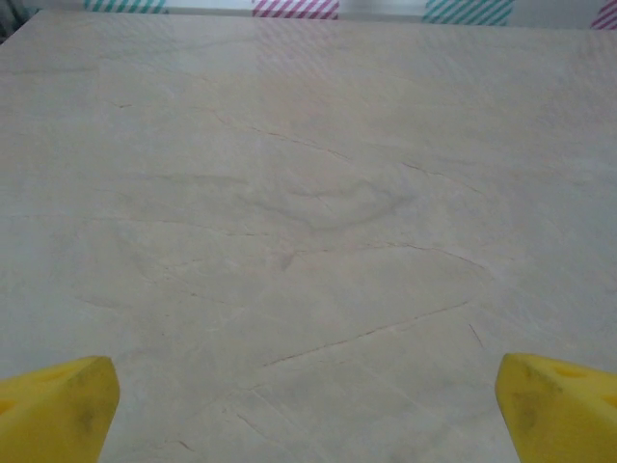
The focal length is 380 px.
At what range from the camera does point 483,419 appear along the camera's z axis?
145 mm

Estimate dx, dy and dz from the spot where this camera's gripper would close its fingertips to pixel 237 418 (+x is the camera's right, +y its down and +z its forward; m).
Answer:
(-0.026, 0.036, 0.051)

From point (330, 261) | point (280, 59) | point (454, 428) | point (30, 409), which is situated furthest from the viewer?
point (280, 59)

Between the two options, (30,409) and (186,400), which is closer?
(30,409)

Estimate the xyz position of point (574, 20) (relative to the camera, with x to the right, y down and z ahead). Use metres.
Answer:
(0.277, -0.216, 0.383)

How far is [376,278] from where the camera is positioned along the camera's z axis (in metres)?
0.184

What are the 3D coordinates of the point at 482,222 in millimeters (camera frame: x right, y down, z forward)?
(99, -6, 208)

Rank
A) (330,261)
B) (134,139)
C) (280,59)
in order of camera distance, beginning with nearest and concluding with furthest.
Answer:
(330,261), (134,139), (280,59)

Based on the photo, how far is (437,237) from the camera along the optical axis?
0.659 ft

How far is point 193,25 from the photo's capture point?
13.99 inches

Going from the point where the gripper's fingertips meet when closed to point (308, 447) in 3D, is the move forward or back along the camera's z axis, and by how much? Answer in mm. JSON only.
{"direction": "forward", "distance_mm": 46}

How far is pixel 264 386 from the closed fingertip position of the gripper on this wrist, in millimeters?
67

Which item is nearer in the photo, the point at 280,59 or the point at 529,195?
the point at 529,195

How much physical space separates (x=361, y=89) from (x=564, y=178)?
0.500 feet

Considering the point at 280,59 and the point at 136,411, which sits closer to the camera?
the point at 136,411

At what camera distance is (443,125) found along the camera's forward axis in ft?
0.864

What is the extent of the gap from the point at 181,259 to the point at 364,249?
0.093m

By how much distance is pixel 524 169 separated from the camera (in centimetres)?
23.7

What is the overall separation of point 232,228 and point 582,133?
249 mm

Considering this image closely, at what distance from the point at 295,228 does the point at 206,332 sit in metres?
0.071

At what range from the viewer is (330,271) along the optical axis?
186 mm

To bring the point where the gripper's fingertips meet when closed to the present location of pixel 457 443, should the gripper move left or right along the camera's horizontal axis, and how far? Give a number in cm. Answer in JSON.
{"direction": "right", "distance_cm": 5.7}

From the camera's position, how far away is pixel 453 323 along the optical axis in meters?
0.170

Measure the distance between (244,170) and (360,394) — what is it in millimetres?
143

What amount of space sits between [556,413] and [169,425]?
0.127 metres

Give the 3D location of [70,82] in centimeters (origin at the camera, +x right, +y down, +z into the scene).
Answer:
(-18.0, -11.7, 29.1)

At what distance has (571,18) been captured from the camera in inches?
15.03
